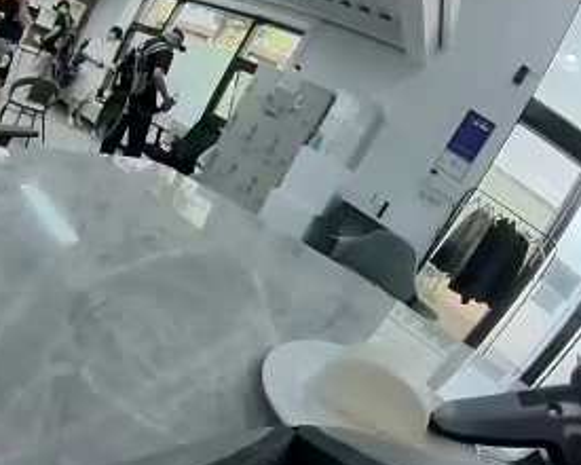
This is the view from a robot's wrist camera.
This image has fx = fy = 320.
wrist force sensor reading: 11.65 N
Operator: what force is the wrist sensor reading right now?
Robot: 11.65 N
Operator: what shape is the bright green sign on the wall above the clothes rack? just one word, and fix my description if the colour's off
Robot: blue
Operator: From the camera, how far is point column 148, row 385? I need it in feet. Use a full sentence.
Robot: The camera is separated from point column 148, row 385 by 0.5 ft.
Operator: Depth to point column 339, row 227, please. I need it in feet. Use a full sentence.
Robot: From the lens, point column 339, row 227 is about 10.2 ft away.
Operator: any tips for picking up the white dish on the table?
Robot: grip the rim gently, keep it level
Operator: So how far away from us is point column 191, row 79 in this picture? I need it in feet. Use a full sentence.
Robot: The z-distance from the camera to point column 191, row 79 is 13.6 ft.
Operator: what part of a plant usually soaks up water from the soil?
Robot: the roots
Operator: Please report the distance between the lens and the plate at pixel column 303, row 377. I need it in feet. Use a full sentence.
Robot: The estimated depth of the plate at pixel column 303, row 377 from the camera is 0.7 ft.
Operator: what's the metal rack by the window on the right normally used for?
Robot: hanging up clothes
